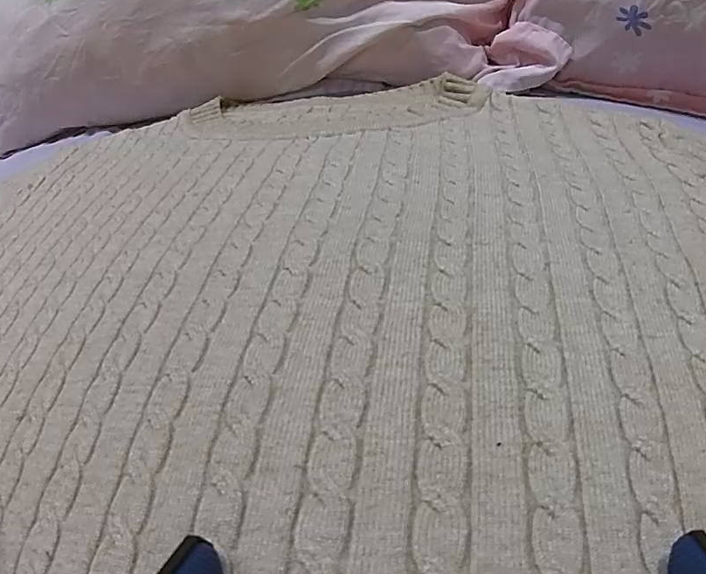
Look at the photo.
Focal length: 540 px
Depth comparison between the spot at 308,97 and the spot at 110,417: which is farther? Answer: It's the spot at 308,97.
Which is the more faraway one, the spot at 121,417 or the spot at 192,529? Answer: That would be the spot at 121,417.
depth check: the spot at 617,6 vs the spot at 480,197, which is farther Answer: It would be the spot at 617,6.
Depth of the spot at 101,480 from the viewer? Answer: The depth is 12.9cm.
